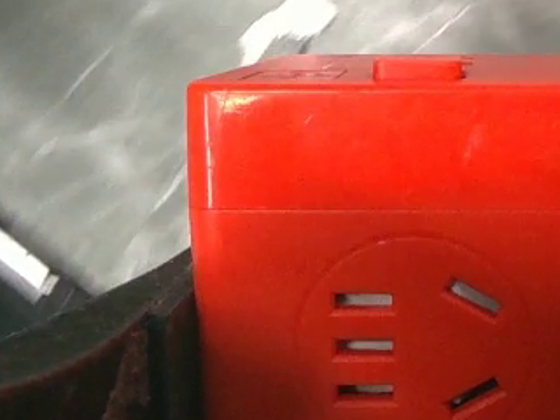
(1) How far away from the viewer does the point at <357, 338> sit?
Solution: 99 mm
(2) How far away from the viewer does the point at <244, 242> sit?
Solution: 99 mm
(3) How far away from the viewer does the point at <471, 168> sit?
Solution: 90 mm
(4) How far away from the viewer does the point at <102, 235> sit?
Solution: 269 mm
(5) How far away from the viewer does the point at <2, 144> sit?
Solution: 270 mm
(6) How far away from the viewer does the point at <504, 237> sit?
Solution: 92 mm
